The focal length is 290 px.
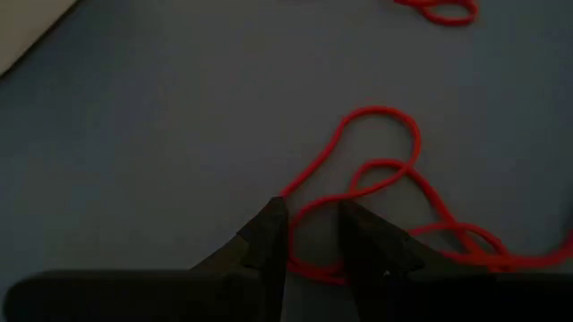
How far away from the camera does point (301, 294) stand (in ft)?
0.31

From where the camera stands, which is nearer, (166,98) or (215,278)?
(215,278)

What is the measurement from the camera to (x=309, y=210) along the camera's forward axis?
10.6 cm

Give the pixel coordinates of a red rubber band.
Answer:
(376,170)

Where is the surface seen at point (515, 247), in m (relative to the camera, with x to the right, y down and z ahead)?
(0.076, 0.028, 0.096)

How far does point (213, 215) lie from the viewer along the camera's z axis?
0.11 meters

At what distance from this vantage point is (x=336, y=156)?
11.4cm

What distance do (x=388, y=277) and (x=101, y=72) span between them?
0.16 meters

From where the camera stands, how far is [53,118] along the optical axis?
5.22 inches

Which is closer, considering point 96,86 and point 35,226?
point 35,226

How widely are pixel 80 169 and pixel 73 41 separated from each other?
7.9 cm

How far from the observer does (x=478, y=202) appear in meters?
0.10

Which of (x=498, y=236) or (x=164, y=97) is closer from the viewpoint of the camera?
(x=498, y=236)

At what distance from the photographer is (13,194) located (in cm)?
11.8

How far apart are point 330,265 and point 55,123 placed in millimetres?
136

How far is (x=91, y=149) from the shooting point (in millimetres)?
124

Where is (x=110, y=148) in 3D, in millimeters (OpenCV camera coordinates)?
(-77, -7, 124)

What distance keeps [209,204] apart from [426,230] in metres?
0.08
